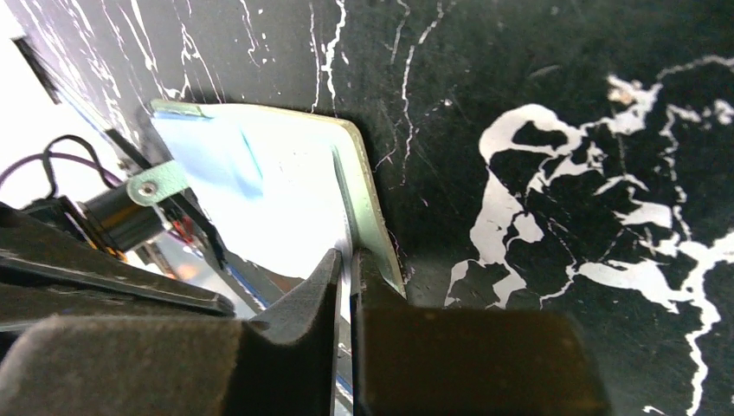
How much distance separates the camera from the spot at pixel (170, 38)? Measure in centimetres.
17.1 cm
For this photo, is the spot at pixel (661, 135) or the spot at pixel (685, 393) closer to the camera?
The spot at pixel (661, 135)
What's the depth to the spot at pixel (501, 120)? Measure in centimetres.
8.0 cm
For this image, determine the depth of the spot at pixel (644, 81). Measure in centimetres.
5.9 cm
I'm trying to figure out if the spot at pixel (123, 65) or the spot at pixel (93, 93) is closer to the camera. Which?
The spot at pixel (123, 65)
